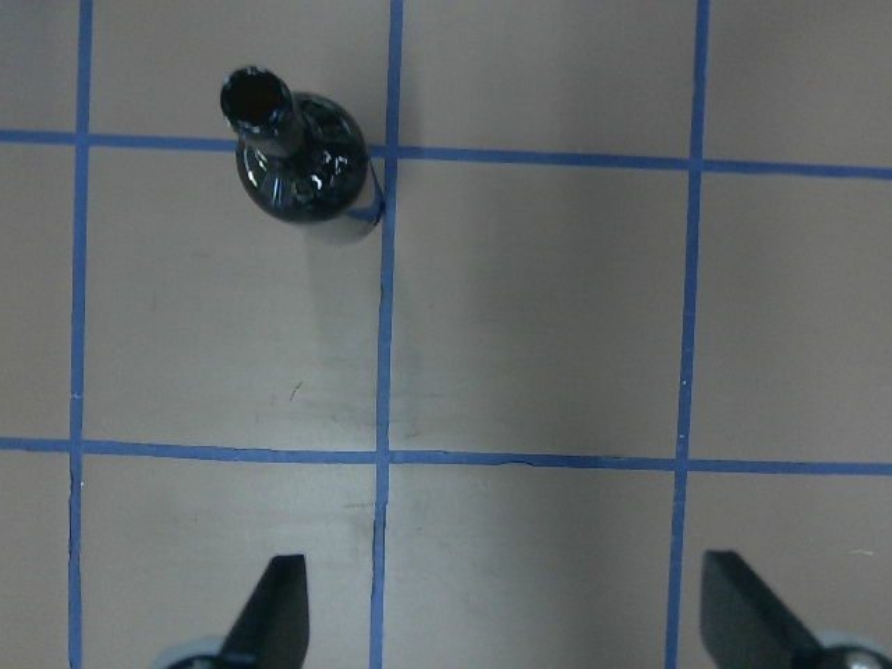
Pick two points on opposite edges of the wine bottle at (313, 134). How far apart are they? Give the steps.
Real size ~ 6.7 cm
Opposite edges: (236, 158), (356, 122)
Size in pixels = sqrt((356 - 236)**2 + (158 - 122)**2) = 125 px
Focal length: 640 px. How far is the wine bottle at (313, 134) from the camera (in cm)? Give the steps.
Depth = focal length * real size / size in pixels = 640 * 6.7 / 125 = 34.3 cm
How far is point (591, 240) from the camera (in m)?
0.513
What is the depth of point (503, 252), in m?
0.512
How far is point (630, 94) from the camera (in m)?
0.509
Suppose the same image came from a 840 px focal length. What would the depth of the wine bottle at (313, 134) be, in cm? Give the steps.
Depth = focal length * real size / size in pixels = 840 * 6.7 / 125 = 45.0 cm
